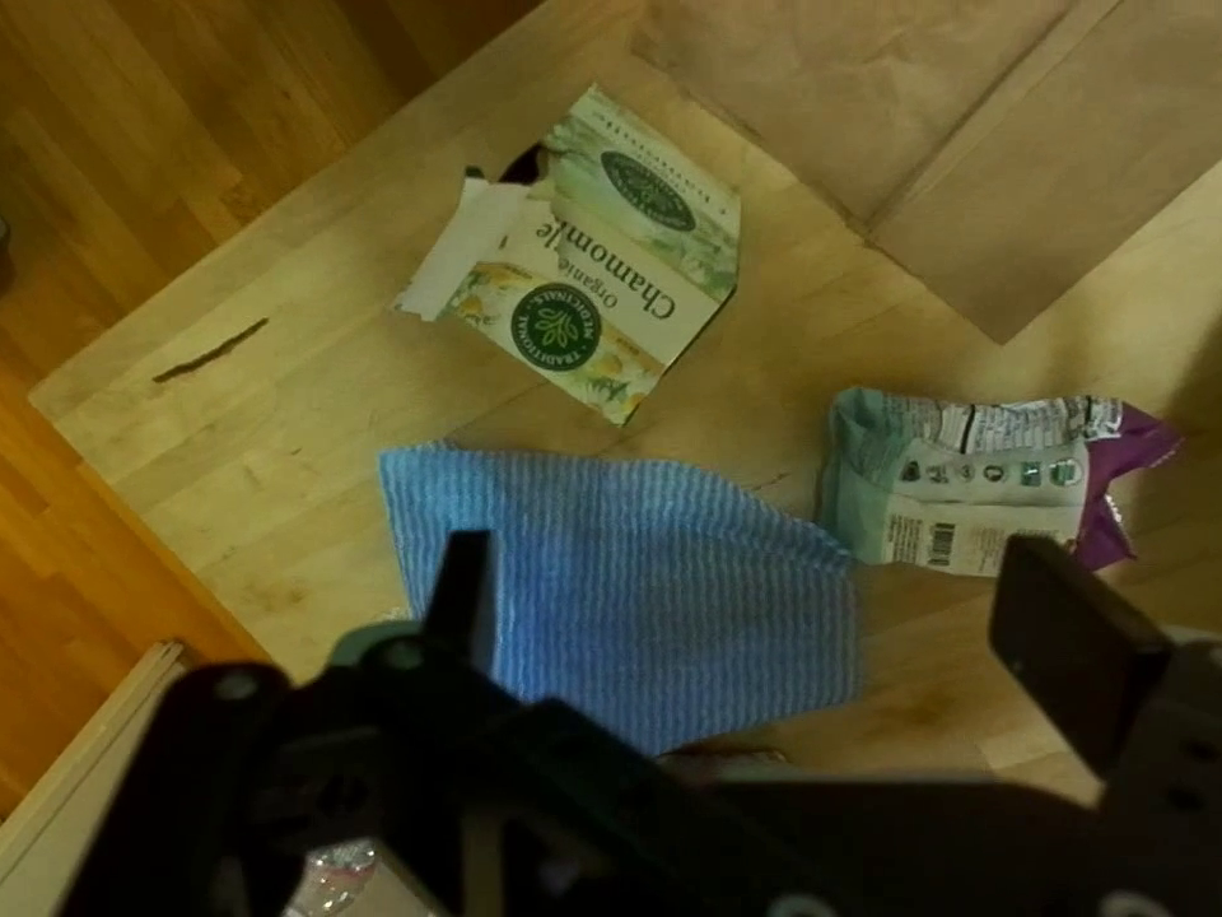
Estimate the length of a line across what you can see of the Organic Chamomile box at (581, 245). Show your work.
True size: about 9.1 cm
Opposite edges: (466, 180), (710, 318)
Apparent size = sqrt((710 - 466)^2 + (318 - 180)^2) = 280 px
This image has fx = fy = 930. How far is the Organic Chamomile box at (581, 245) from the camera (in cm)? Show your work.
Distance from the camera = focal length * true size / apparent size = 930 * 9.1 / 280 = 30.2 cm
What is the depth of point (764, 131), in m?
0.382
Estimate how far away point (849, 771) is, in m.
0.552
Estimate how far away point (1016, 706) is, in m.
0.507
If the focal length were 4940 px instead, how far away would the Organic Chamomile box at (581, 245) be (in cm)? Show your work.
Distance from the camera = focal length * true size / apparent size = 4940 * 9.1 / 280 = 160.6 cm
